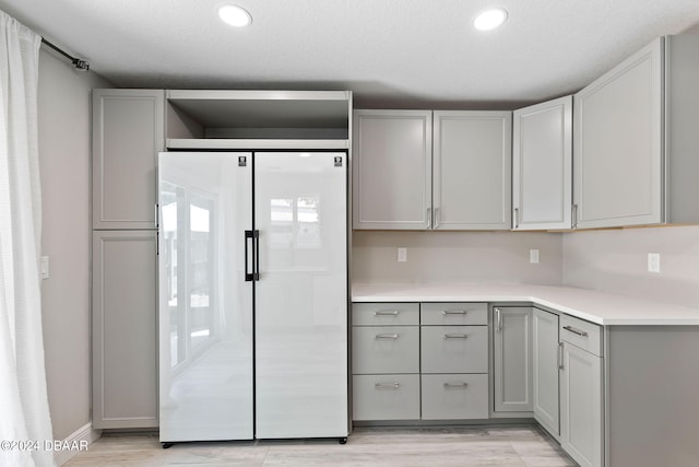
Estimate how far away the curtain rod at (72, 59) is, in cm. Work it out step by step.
Opposite edges: (41, 42), (90, 69)
Real span: about 32.1 cm
Span in pixels = sqrt((90 - 41)^2 + (69 - 42)^2) = 56 px
Focal length: about 360 px
Distance from the camera = focal length * real span / span in pixels = 360 * 32.1 / 56 = 206.4 cm
